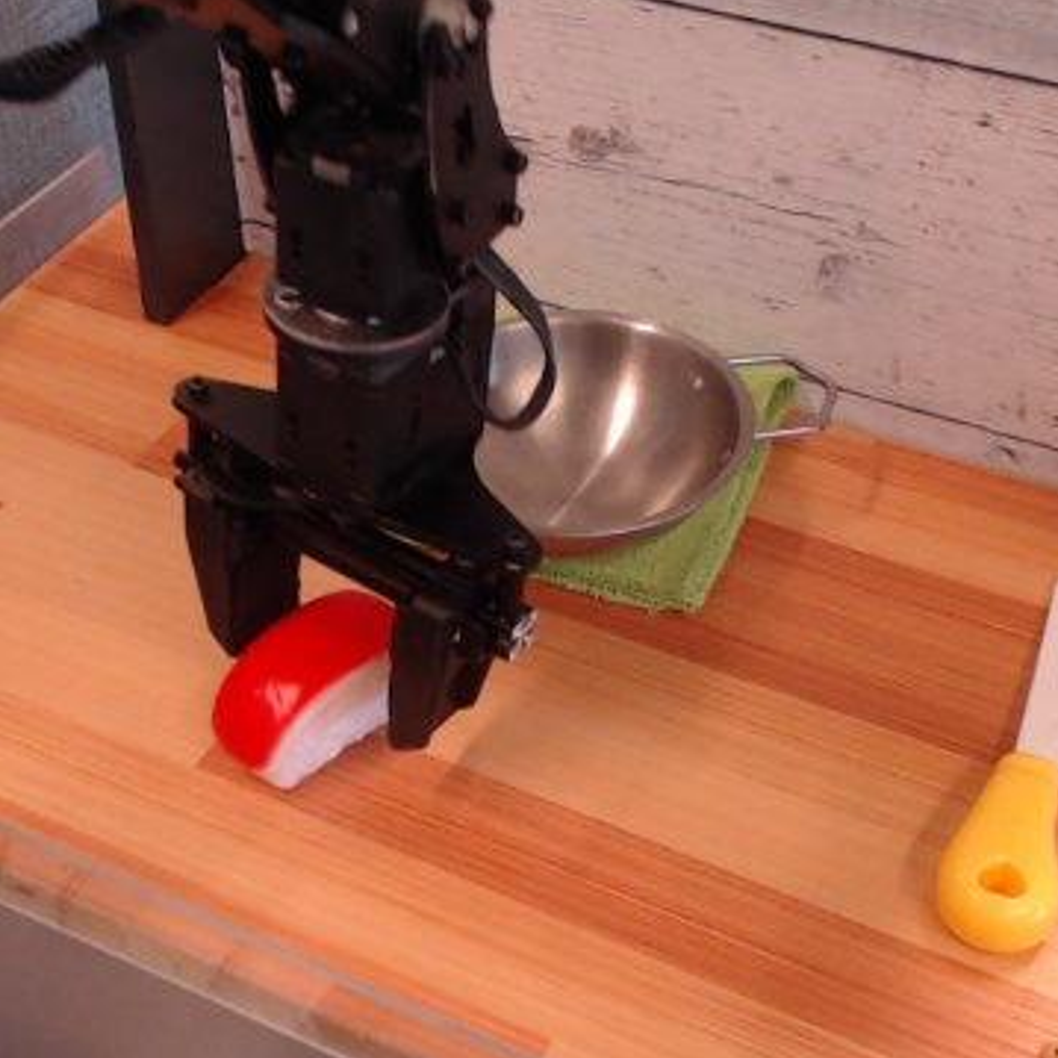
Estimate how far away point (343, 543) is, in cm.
42.0
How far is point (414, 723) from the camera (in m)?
0.427
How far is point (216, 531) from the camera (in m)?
0.430
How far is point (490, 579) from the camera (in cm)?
40.3
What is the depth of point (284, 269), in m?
0.371
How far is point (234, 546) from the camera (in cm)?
43.6
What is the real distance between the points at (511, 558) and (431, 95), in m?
0.102
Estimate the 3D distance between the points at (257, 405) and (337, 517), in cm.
3.2
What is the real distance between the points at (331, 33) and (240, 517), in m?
0.151
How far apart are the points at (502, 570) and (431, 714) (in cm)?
4.5
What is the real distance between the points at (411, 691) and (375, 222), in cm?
11.5
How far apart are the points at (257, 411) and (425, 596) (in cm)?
6.4
